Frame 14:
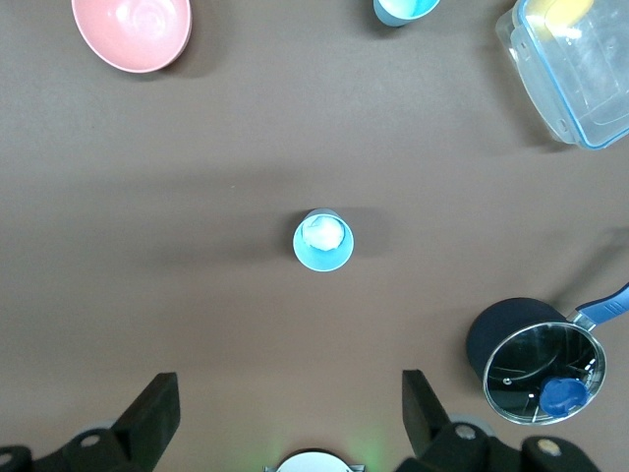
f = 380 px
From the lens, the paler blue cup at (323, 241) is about five hundred forty-nine millimetres away.
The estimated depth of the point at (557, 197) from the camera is five hundred forty-seven millimetres.
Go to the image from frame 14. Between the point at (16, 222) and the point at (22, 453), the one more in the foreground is the point at (22, 453).
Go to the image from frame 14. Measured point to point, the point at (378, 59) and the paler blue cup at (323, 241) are two hundred fifty-five millimetres apart.
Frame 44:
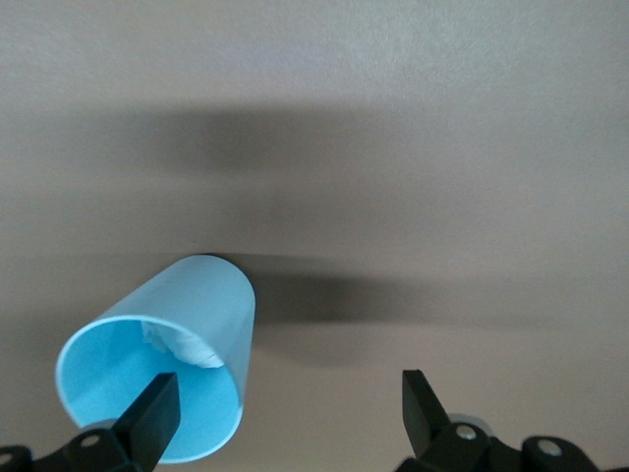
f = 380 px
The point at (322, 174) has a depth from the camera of two hundred two millimetres.
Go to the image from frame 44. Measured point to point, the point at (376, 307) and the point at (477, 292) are sixty millimetres apart.
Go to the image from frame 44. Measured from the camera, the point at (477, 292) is two hundred twenty-five millimetres away.
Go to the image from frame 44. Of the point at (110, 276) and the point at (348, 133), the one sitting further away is the point at (110, 276).
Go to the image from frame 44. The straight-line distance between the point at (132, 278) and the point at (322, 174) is one hundred thirty-two millimetres.
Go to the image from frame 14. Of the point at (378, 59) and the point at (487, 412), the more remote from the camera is the point at (487, 412).
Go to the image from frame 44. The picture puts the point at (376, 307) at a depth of two hundred thirty-one millimetres.
